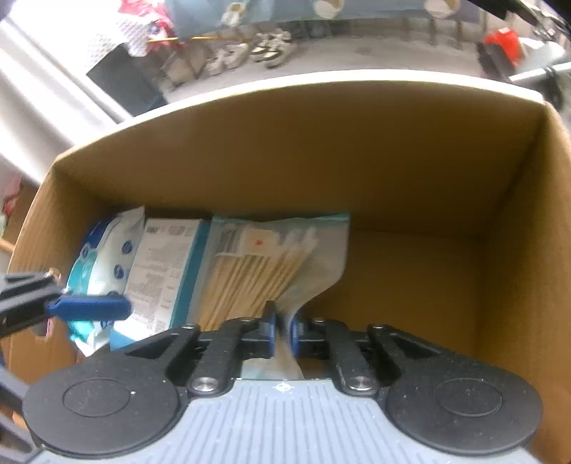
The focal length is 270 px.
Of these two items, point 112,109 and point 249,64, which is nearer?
point 112,109

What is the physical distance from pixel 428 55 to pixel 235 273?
4.345 feet

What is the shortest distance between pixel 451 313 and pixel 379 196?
3.45 inches

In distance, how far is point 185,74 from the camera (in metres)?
1.375

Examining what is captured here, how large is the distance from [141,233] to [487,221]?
0.861ft

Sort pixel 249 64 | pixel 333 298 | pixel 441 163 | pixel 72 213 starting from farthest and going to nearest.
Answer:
pixel 249 64 > pixel 72 213 > pixel 333 298 > pixel 441 163

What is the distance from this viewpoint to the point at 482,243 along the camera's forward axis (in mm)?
142

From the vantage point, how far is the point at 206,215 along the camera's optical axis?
21.2 cm

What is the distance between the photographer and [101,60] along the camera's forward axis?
75.5 centimetres

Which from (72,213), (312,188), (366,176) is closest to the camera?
(366,176)

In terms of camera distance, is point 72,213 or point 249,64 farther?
point 249,64

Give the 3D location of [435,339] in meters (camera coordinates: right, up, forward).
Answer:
(0.093, -0.060, 0.139)

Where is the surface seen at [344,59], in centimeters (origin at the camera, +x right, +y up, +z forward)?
(28.1, 85.0, 100.2)

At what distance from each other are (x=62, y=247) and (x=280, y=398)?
10.50 inches

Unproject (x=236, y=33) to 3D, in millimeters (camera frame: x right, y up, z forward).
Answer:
(-289, 1278, 1237)

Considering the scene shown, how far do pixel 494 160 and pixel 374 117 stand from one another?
5.8cm

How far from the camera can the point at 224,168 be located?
0.144 metres

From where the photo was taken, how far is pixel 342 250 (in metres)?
0.162

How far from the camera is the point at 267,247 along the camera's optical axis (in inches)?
7.06

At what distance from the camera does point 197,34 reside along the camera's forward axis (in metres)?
1.222

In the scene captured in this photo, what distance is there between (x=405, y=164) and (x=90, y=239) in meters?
0.274

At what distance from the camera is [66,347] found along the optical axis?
0.194 m

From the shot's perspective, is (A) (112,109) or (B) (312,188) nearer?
(B) (312,188)
